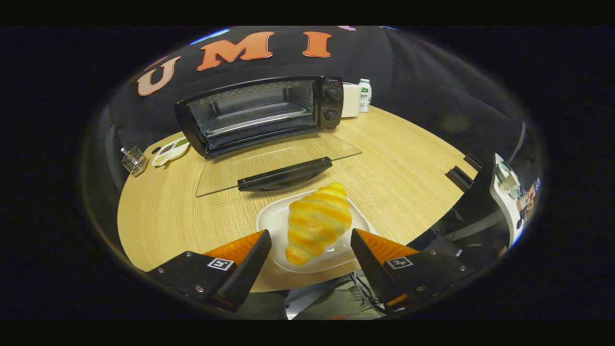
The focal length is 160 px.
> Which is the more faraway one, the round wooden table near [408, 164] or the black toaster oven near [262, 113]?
black toaster oven
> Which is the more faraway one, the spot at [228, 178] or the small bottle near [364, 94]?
small bottle near [364, 94]
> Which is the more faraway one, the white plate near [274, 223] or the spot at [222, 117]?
spot at [222, 117]
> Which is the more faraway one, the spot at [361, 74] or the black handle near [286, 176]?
spot at [361, 74]
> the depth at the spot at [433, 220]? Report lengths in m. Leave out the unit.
0.211
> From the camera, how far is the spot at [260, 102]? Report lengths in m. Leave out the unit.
0.420
